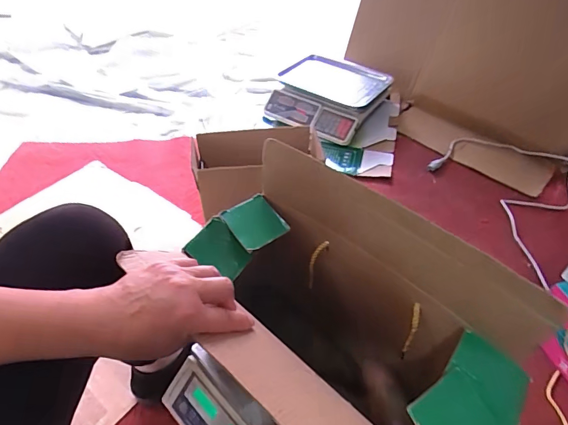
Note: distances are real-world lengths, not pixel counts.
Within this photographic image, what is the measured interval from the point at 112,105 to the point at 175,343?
133.0cm

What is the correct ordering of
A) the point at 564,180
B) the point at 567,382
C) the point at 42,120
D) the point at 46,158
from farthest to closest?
the point at 42,120, the point at 46,158, the point at 564,180, the point at 567,382

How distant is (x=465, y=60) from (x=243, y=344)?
136.2cm

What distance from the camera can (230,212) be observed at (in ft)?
1.658

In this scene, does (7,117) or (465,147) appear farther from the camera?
(7,117)

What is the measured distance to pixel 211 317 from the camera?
316 millimetres

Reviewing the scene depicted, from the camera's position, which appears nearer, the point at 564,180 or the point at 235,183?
the point at 235,183

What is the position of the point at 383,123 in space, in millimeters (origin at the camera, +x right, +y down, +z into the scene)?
(339, -302, 1311)

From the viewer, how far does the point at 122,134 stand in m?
1.347

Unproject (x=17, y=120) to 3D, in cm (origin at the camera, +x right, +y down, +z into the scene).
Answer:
(-92.4, -32.1, 133.7)

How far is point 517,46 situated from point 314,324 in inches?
47.59

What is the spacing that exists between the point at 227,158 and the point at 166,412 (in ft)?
1.744

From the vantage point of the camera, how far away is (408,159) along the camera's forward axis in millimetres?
1185

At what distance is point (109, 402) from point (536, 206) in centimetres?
113.7

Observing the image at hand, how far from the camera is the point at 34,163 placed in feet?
3.859

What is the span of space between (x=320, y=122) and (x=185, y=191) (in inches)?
19.94

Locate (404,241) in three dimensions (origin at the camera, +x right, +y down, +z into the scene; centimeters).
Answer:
(12.7, 3.1, 40.7)

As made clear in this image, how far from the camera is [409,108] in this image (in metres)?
1.388

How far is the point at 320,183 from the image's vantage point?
44.8 cm

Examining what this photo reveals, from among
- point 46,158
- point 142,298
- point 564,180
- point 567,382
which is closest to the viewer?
point 142,298

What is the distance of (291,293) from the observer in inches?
24.29

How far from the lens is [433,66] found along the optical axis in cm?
137.4
